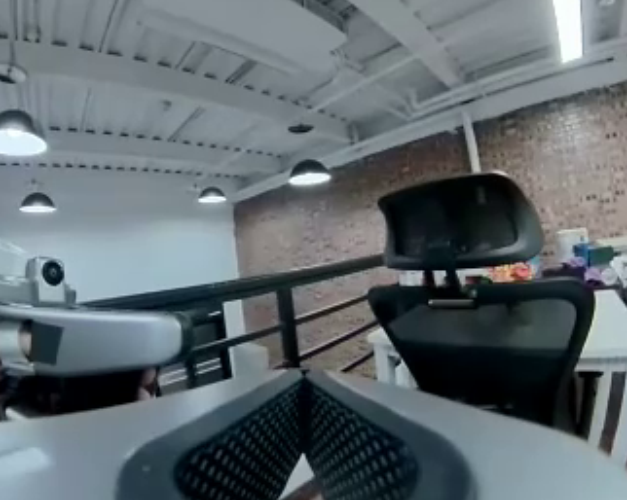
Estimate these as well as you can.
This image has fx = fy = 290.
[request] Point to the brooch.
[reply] This photo doesn't show any brooch.
